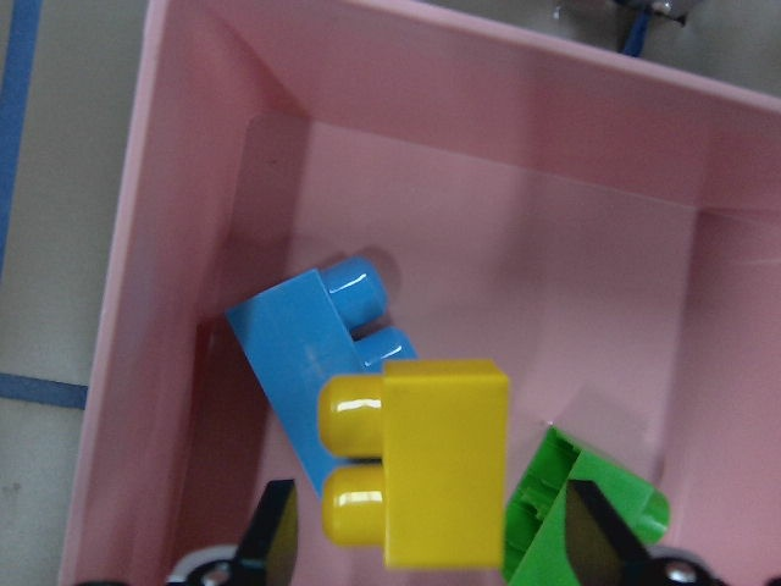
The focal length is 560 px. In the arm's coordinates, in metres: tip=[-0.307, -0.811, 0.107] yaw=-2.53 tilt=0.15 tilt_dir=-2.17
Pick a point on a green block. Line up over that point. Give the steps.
Green block: at (535, 554)
Spot straight below the gripper: (437, 497)
Error right in the image: about 0.056 m
Error up in the image: about -0.055 m
Image right, in the arm's axes = (cos(yaw), sin(yaw)) = (cos(-2.53), sin(-2.53)) = (-0.819, -0.574)
Image up, in the arm's axes = (-sin(yaw), cos(yaw)) = (0.574, -0.819)
Move = error right * image right + error up * image up = 0.056 * (-0.819, -0.574) + (-0.055) * (0.574, -0.819) = (-0.077, 0.013) m
New position = tip + move = (-0.307, -0.811) + (-0.077, 0.013) = (-0.384, -0.798) m
Length of the move = sqrt((-0.077)^2 + 0.013^2) = 0.078 m
Lined up before the move (within 0.02 m)? 0.078 >= 0.02, so no
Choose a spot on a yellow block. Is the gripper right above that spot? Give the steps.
Yellow block: at (427, 415)
Spot straight below the gripper: (437, 497)
Error right in the image: about -0.004 m
Error up in the image: about 0.024 m
Image right, in the arm's axes = (cos(yaw), sin(yaw)) = (cos(-2.53), sin(-2.53)) = (-0.819, -0.574)
Image up, in the arm's axes = (-sin(yaw), cos(yaw)) = (0.574, -0.819)
Move = error right * image right + error up * image up = -0.004 * (-0.819, -0.574) + 0.024 * (0.574, -0.819) = (0.017, -0.017) m
New position = tip + move = (-0.307, -0.811) + (0.017, -0.017) = (-0.290, -0.828) m
Length of the move = sqrt(0.017^2 + (-0.017)^2) = 0.024 m
Lined up (within 0.02 m)? 0.024 >= 0.02, so no
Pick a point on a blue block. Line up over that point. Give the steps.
Blue block: at (294, 329)
Spot straight below the gripper: (437, 497)
Error right in the image: about -0.041 m
Error up in the image: about 0.042 m
Image right, in the arm's axes = (cos(yaw), sin(yaw)) = (cos(-2.53), sin(-2.53)) = (-0.819, -0.574)
Image up, in the arm's axes = (-sin(yaw), cos(yaw)) = (0.574, -0.819)
Move = error right * image right + error up * image up = -0.041 * (-0.819, -0.574) + 0.042 * (0.574, -0.819) = (0.058, -0.011) m
New position = tip + move = (-0.307, -0.811) + (0.058, -0.011) = (-0.249, -0.822) m
Length of the move = sqrt(0.058^2 + (-0.011)^2) = 0.059 m
Lined up before the move (within 0.02 m)? 0.059 >= 0.02, so no
